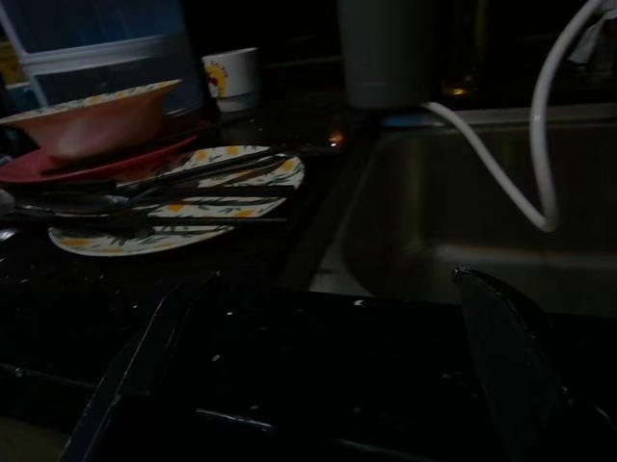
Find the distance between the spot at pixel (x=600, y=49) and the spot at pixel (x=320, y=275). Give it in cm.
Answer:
44.2 cm
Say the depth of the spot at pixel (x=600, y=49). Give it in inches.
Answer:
17.4 in
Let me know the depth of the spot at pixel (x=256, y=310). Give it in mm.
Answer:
162 mm
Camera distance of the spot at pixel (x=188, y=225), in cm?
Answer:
24.8 cm
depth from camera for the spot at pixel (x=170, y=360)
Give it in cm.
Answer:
7.1 cm
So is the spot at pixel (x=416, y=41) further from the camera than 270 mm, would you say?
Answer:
Yes
